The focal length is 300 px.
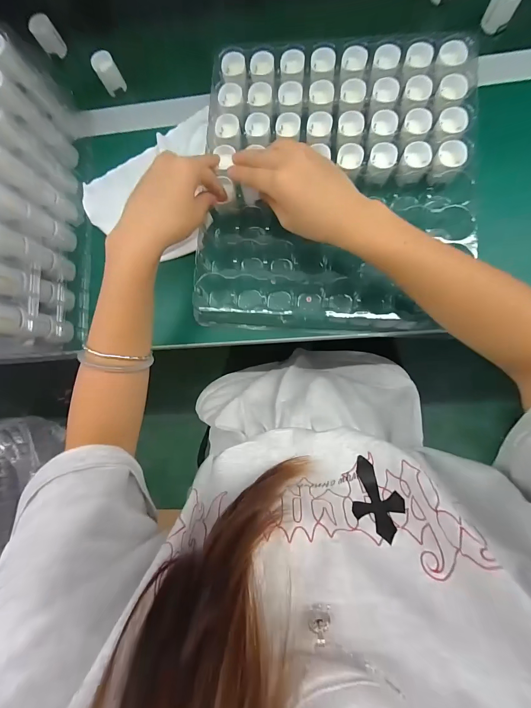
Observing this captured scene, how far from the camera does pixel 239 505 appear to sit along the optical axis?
227 millimetres

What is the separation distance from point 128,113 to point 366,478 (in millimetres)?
574

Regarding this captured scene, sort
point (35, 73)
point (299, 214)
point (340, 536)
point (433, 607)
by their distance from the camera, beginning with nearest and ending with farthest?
point (433, 607) → point (340, 536) → point (299, 214) → point (35, 73)

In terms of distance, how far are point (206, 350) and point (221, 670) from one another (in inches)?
16.03

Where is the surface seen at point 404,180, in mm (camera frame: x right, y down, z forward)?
(165, -206, 355)

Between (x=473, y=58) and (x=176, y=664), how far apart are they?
0.581 m

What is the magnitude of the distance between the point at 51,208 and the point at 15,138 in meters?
0.070

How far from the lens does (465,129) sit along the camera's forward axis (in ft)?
1.075

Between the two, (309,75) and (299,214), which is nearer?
(299,214)

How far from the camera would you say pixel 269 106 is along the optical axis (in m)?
0.358

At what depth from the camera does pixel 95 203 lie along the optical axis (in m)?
0.398

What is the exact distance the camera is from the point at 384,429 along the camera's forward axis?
393 millimetres

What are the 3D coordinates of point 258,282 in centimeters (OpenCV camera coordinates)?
(-0.9, -8.6, 36.4)

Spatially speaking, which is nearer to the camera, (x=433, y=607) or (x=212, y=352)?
(x=433, y=607)

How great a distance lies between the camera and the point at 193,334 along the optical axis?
1.360ft

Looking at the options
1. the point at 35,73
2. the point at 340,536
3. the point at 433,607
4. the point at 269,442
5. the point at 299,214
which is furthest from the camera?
the point at 35,73

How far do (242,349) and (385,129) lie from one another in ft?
1.186

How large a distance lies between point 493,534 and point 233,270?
336mm

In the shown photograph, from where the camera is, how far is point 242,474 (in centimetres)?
28.8

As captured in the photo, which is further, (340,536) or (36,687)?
(340,536)

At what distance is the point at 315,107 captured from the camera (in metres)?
0.358

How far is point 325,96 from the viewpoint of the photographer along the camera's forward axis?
353mm

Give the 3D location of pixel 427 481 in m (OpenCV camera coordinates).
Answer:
(0.116, 0.092, 0.215)
